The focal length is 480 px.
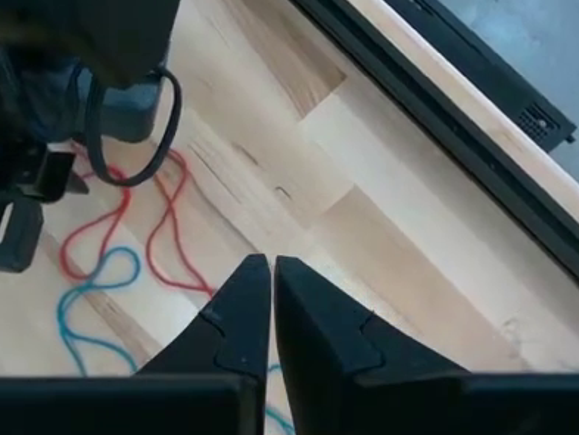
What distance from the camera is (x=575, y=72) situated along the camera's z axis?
113.7cm

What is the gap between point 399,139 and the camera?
31.7 centimetres

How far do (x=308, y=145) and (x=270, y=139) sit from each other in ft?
0.084

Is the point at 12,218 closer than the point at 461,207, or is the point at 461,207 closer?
the point at 12,218

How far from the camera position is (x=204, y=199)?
319 millimetres

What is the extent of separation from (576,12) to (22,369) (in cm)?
130.2

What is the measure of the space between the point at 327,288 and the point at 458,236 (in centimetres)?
24.5

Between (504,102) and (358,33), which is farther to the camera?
(504,102)

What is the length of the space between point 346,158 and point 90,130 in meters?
0.167

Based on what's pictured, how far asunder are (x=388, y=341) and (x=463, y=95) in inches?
10.76

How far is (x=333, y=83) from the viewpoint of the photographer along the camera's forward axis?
319 millimetres

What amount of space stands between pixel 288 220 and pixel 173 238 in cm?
7.8

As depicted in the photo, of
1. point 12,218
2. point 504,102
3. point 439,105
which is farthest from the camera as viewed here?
point 504,102

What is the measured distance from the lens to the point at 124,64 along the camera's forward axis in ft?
0.488

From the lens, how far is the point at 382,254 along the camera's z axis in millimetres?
315

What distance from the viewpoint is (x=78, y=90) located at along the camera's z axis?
207 mm

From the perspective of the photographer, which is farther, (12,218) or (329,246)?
(329,246)

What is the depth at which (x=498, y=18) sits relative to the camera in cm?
114.3

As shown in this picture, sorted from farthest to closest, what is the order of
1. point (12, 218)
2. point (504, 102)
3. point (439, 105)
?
point (504, 102)
point (439, 105)
point (12, 218)

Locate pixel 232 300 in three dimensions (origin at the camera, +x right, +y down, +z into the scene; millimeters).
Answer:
(-10, 14, 81)

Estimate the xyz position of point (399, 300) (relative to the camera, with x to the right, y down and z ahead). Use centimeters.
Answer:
(6.9, 5.2, 31.4)

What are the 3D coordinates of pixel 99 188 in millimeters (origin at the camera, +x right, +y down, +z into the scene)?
(-133, -20, 321)

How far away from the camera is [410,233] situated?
0.315 m
